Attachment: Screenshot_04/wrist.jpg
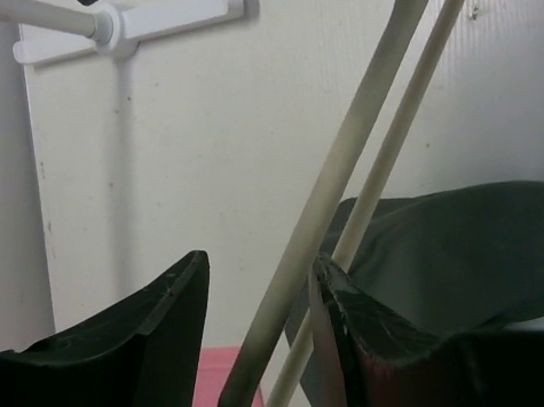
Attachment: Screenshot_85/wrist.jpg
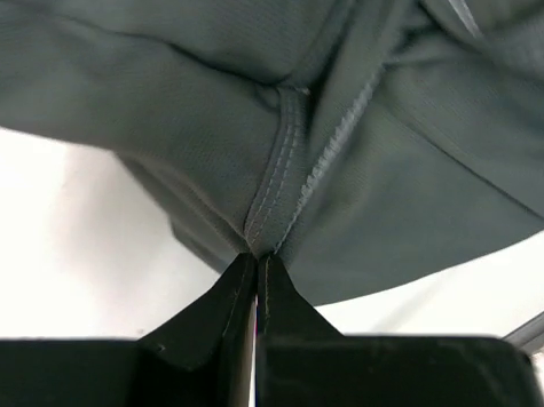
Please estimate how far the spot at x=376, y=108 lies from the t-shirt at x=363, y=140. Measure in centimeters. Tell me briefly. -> roughly 1.3 cm
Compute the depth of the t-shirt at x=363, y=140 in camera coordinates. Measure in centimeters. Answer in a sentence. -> The t-shirt at x=363, y=140 sits about 17.1 cm away.
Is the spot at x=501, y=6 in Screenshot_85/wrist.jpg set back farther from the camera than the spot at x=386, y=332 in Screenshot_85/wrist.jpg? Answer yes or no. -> No.
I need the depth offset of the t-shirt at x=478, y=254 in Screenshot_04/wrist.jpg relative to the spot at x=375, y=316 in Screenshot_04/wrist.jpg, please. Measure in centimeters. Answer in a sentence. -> I'd say 21.0 cm.
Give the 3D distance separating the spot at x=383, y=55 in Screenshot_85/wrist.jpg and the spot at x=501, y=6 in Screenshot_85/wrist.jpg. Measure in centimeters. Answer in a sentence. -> It comes to 4.1 cm.
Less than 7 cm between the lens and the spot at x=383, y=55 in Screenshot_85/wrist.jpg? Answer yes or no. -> No.
